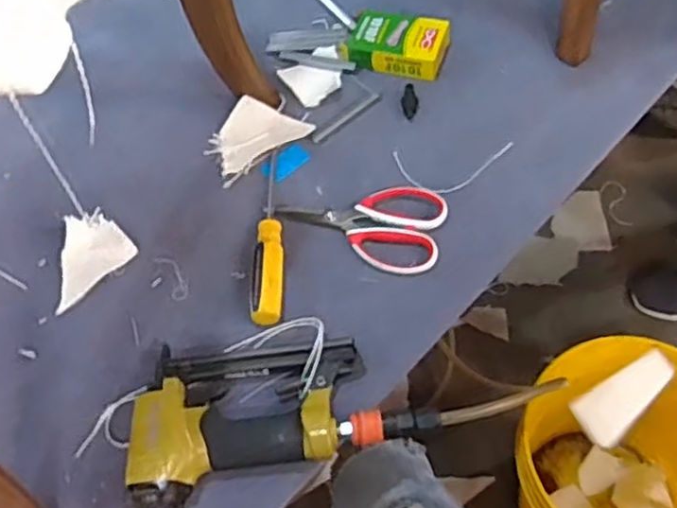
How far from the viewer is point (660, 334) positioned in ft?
4.813

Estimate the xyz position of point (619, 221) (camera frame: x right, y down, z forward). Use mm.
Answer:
(661, -76, 1609)

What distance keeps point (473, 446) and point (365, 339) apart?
756 millimetres

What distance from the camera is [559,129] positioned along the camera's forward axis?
781mm

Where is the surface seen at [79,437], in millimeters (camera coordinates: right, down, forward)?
(-227, 161, 636)

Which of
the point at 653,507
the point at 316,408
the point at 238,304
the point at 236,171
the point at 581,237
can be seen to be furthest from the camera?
the point at 581,237

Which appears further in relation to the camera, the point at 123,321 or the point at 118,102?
the point at 118,102

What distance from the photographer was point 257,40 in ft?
2.958

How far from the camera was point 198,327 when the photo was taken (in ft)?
2.242

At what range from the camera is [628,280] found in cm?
152.0

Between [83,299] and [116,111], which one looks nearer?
[83,299]

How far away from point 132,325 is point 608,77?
23.87 inches

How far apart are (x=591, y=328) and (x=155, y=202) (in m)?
1.066

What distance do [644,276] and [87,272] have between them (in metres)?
1.228

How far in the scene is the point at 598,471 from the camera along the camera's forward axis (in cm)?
129.0

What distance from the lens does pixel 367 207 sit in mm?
735

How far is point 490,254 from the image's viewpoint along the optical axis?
711 millimetres

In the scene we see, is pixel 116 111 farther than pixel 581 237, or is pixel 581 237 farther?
pixel 581 237

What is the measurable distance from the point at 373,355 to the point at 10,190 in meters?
0.456

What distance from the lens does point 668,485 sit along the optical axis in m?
1.190

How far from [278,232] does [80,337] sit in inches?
8.43

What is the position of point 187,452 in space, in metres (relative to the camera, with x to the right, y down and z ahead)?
(-0.122, 0.161, 0.584)

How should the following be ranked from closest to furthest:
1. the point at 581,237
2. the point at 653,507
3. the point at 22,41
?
the point at 22,41, the point at 653,507, the point at 581,237
